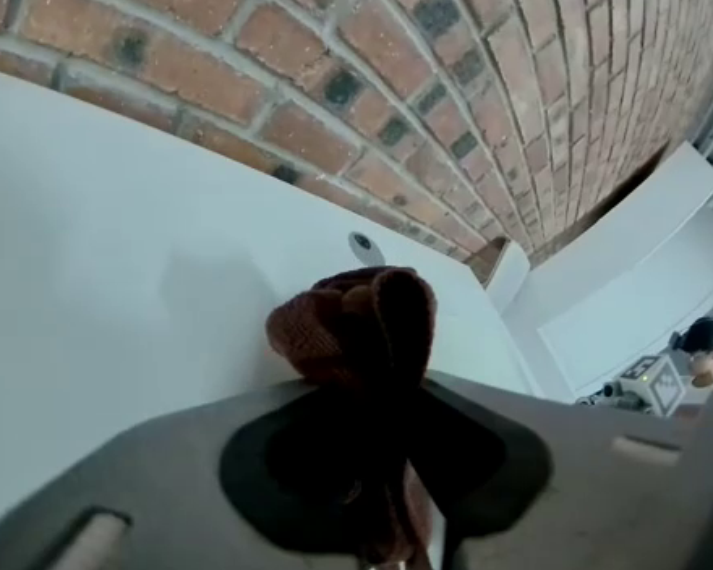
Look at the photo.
**Question:** Along the viewing direction, how far away is the point at x=465, y=83? Give it in millimetres.
**Answer:** 209 mm

**Question:** For this image, determine the depth of the point at x=298, y=225. Give it in millimetres.
**Answer:** 230 mm

**Question:** Which one is closer to the lens, the point at x=477, y=70 or the point at x=550, y=148, in this image?
**Answer:** The point at x=477, y=70

**Question:** I want to know how far the point at x=341, y=172 is from the camera. Give it in millimetres.
**Answer:** 284 mm

**Question:** Straight-line distance, the point at x=341, y=172 to the point at x=477, y=70? Give it in millimetres.
**Answer:** 207 mm

**Question:** What's the depth to the point at x=373, y=107? Give it in millimetres.
**Answer:** 217 mm

**Question:** Give the depth of the point at x=598, y=303 relative to the camera. Give it in millimetres.
**Answer:** 792 mm

